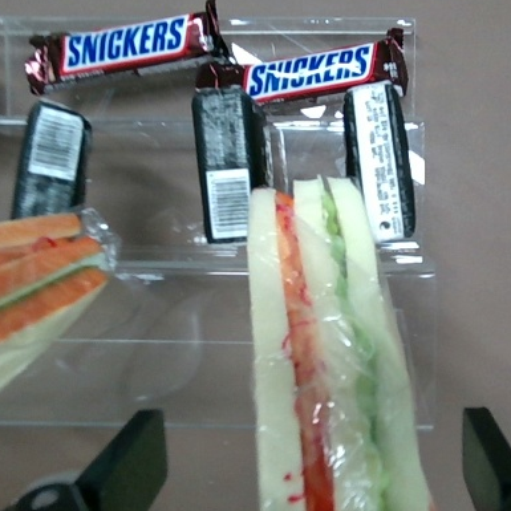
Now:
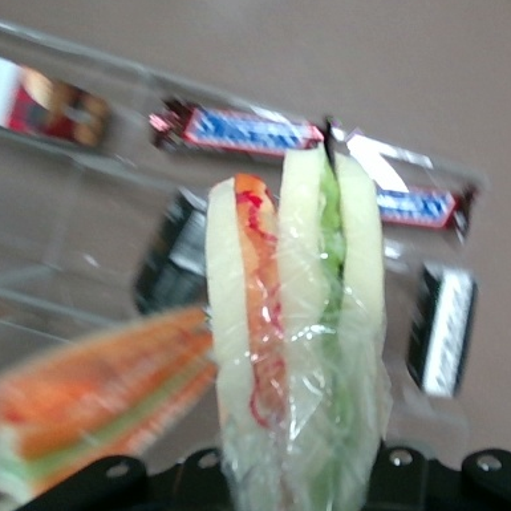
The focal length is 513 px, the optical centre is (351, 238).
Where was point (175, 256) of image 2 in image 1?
[31, 163]
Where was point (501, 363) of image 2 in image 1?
[500, 231]
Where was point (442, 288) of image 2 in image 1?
[354, 107]
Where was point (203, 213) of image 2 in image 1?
[49, 104]
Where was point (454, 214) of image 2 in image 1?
[383, 66]
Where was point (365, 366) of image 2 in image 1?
moved
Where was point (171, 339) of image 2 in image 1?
[27, 243]
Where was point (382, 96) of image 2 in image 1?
out of view
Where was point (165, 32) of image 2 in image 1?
out of view
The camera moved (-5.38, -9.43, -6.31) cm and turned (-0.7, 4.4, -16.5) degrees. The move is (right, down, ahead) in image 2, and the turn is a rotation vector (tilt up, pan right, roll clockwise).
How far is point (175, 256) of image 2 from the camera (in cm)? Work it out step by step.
Same point in image 1: (31, 163)
Lens distortion: small
With the camera's turn undone = (31, 163) rotated by (0.7, -4.4, 16.5) degrees = (11, 54)
Shift in y = 54 − 256 = -202 px
Pixels from centre = 54 − 238 = -184 px
Depth = (focal length × move down − pixels from centre × move ahead) ÷ shift = (513 × (-9.43) − (-184) × (-6.31)) ÷ (-202) = (-4837.59 − 1161.04) ÷ (-202) = -5998.63 ÷ (-202) = 29.7 cm
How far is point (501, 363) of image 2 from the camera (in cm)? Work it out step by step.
Same point in image 1: (500, 231)
Lens distortion: small
With the camera's turn undone = (500, 231) rotated by (0.7, -4.4, 16.5) degrees = (455, 261)
Shift in y = 261 − 363 = -102 px
Pixels from centre = 261 − 238 = 23 px
Depth = (focal length × move down − pixels from centre × move ahead) ÷ shift = (513 × (-9.43) − 23 × (-6.31)) ÷ (-102) = (-4837.59 − (-145.13)) ÷ (-102) = -4692.46 ÷ (-102) = 46.0 cm
